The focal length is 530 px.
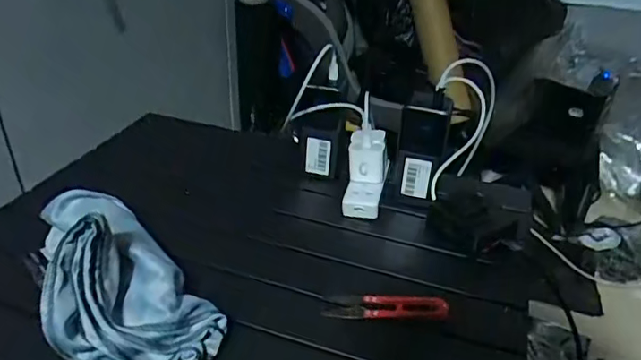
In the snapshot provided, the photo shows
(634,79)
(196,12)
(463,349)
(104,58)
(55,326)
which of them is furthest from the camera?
(634,79)

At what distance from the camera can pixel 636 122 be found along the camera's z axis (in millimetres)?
1339

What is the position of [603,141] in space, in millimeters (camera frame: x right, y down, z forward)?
(733, -98, 1360)

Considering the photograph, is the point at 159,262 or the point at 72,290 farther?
the point at 159,262

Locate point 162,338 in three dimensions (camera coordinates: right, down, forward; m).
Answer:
(-0.124, 0.124, 0.412)

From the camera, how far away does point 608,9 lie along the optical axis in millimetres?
1150

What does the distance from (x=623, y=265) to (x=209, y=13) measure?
3.579ft

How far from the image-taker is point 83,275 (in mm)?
401

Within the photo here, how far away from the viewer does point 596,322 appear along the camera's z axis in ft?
3.527

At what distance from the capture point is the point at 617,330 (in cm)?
106.3

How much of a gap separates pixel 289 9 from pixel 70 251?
34.22 inches

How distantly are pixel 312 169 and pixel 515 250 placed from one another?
26.6 centimetres

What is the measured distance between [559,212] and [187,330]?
1.271 m

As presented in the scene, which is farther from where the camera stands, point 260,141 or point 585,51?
point 585,51

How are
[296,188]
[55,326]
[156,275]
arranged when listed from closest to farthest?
[55,326], [156,275], [296,188]

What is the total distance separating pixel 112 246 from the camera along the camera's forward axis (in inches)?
17.29

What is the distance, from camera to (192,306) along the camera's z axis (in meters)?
0.439

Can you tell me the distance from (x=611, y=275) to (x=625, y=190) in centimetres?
36.4

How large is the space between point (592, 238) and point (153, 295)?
3.741 feet

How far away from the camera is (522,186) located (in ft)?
4.513

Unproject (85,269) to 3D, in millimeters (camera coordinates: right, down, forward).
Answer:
(-179, 68, 401)

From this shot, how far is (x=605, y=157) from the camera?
1.391 metres

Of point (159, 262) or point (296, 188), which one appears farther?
point (296, 188)
